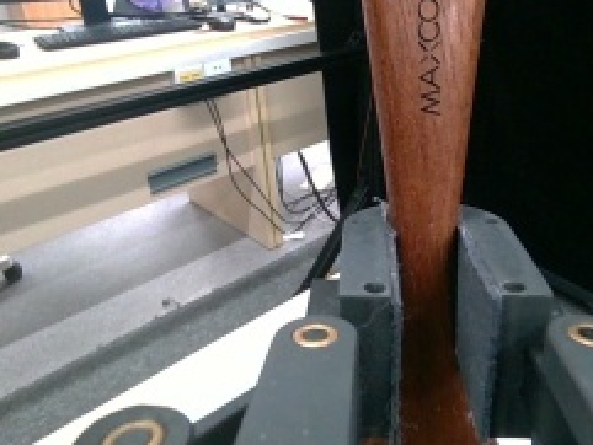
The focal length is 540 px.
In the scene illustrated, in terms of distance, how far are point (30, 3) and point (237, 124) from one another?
66.8 cm

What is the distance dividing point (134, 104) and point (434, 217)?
3.520 ft

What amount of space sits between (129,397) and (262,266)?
1222 millimetres

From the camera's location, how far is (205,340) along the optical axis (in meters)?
1.49

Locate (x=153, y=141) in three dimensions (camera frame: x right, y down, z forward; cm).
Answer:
(-37.1, -21.5, 147.0)

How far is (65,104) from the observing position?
1.30 metres

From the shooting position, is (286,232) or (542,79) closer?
(542,79)

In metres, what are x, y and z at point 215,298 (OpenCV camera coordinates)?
(-0.237, 0.229, 1.643)

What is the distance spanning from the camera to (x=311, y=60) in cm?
125.8

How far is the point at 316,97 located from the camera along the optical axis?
1728mm

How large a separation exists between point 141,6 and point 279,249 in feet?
2.88

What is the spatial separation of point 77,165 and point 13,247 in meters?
0.24

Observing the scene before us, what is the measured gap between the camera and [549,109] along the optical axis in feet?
2.86

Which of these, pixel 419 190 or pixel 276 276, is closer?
pixel 419 190

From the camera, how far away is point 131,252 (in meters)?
1.89

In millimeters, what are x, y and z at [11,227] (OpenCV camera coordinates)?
(-660, 12, 1338)

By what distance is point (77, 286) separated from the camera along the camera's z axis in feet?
5.74

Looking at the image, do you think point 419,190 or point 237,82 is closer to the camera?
point 419,190

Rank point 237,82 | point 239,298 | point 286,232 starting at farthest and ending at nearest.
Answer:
point 286,232 > point 239,298 > point 237,82

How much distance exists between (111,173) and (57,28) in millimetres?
519

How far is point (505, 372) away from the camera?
7.6cm

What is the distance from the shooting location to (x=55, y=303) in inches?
66.06

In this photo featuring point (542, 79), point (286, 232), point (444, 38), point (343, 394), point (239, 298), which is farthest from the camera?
point (286, 232)
